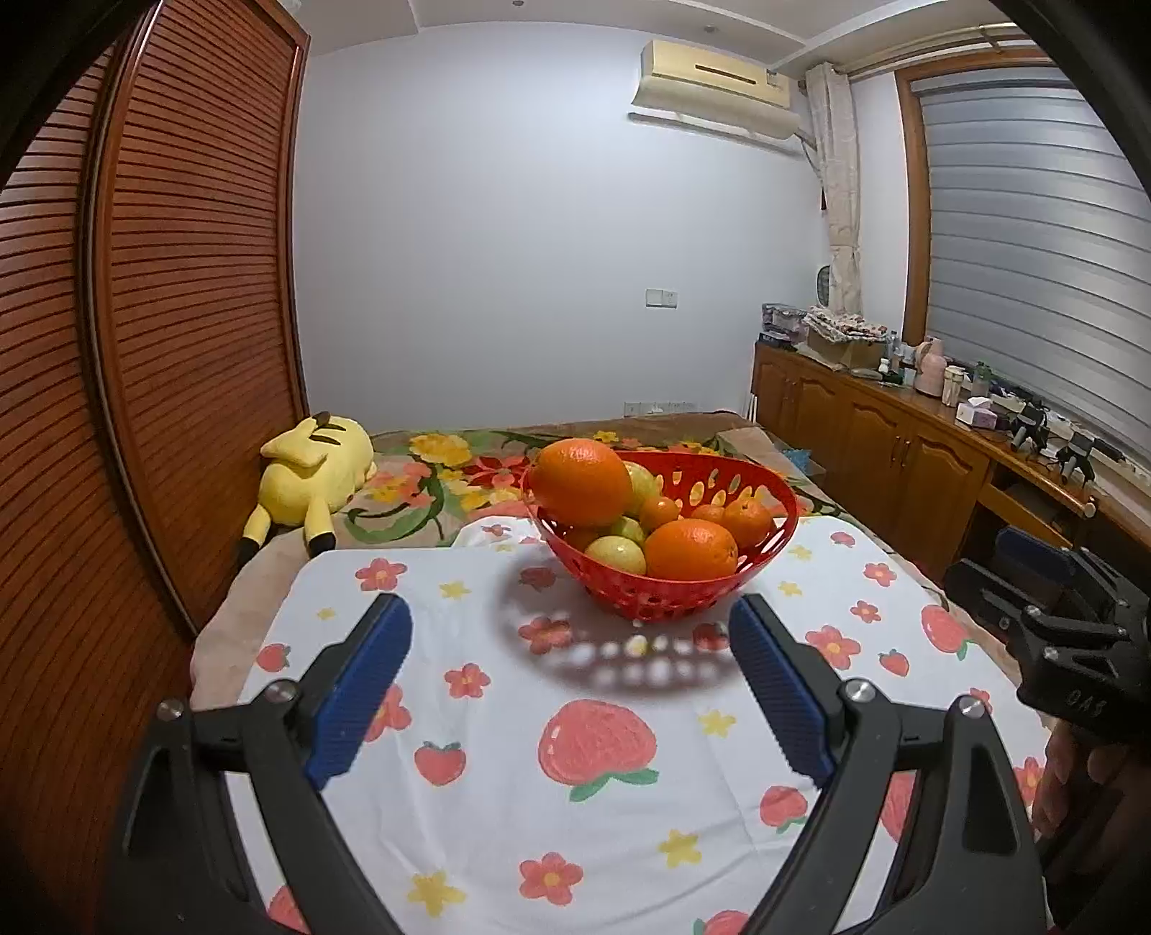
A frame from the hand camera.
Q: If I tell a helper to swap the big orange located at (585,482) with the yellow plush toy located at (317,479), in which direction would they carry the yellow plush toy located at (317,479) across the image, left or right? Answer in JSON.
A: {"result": "right"}
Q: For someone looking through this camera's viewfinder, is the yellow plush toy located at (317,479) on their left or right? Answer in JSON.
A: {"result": "left"}
